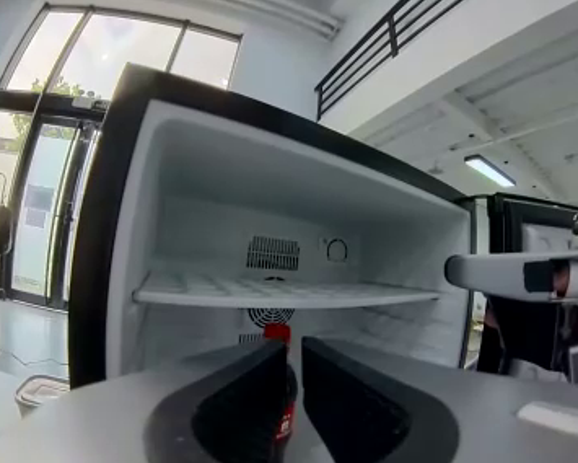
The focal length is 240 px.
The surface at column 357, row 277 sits 45.0 centimeters from the camera.
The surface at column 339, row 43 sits 308.6 centimeters from the camera.
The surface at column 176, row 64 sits 291.4 centimeters from the camera.
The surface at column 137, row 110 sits 11.7 centimeters from the camera.
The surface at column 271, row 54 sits 316.5 centimeters from the camera.
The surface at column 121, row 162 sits 11.3 centimeters from the camera.
